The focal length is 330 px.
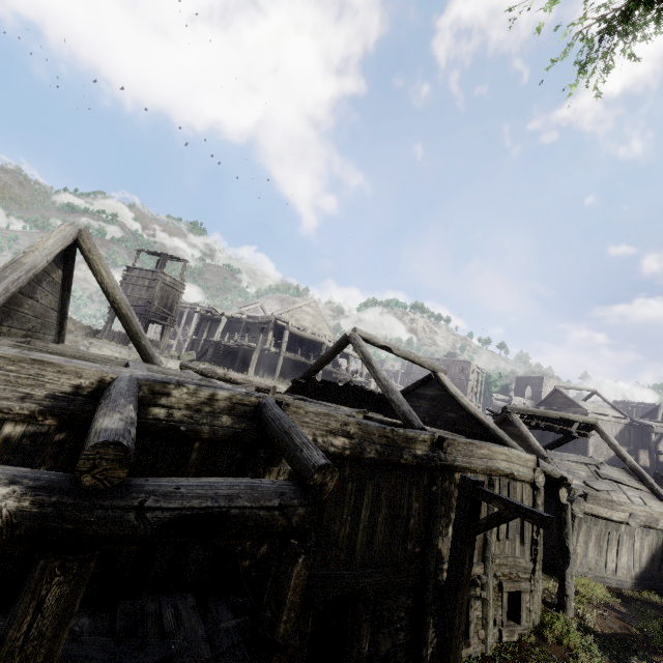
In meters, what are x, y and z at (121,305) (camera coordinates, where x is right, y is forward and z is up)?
(-6.21, 9.81, 0.78)

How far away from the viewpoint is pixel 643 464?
119ft

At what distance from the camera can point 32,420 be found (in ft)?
14.3

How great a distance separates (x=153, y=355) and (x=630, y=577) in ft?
66.5

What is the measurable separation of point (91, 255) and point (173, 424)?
6.54m

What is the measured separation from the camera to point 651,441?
34.7 metres

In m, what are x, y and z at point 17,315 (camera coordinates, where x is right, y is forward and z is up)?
(-6.68, 7.04, 0.34)

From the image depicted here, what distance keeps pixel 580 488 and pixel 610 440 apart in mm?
5310

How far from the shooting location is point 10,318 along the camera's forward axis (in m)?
6.77

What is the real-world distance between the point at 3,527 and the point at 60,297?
960 cm

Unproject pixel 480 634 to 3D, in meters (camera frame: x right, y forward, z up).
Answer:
(3.75, 8.37, -7.65)

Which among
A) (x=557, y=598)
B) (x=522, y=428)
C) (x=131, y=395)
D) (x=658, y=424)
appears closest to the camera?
(x=131, y=395)

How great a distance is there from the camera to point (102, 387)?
482cm

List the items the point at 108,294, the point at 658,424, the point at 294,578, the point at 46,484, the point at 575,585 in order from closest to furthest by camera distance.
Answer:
the point at 46,484 < the point at 294,578 < the point at 108,294 < the point at 575,585 < the point at 658,424

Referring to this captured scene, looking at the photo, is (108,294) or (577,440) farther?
(577,440)

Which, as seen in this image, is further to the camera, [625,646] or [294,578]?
[625,646]

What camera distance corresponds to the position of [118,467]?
301 centimetres

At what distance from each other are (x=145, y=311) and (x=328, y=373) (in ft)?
55.0

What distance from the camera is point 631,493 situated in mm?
14602

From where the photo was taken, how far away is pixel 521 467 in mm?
10047

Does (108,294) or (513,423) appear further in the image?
(513,423)

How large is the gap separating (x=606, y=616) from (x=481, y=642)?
620 centimetres

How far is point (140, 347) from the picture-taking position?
1055 cm
